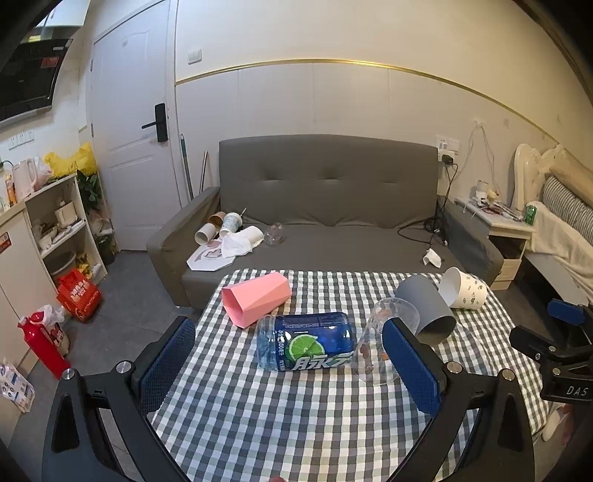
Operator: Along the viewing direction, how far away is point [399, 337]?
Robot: 0.090 meters from the camera.
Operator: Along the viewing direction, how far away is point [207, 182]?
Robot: 1.260 meters from the camera.
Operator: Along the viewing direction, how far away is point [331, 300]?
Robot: 0.378 meters from the camera.
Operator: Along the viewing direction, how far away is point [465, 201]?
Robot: 1.032 meters from the camera.
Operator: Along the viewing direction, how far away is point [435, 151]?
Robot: 0.917 meters from the camera.
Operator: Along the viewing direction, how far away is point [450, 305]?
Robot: 0.306 meters from the camera.
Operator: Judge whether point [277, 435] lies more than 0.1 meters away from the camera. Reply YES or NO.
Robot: YES
